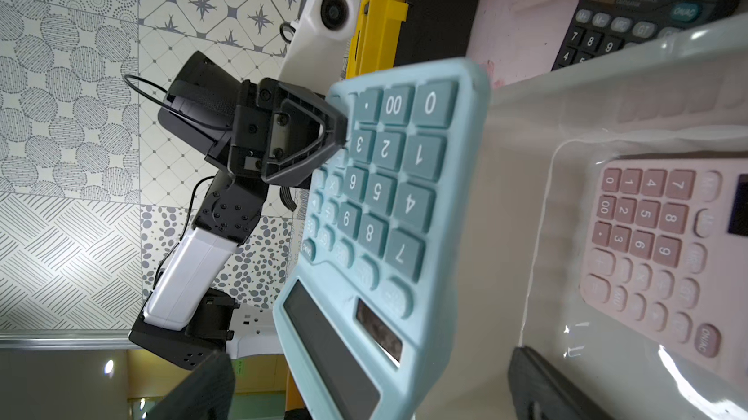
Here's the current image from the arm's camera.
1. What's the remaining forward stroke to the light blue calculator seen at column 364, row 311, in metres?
Approx. 0.036 metres.
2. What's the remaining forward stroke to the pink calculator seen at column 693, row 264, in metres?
Approx. 0.092 metres.
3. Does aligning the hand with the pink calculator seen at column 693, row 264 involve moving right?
Yes.
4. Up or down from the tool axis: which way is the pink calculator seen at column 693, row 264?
Down.
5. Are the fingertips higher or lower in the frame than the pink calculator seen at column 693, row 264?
Lower.
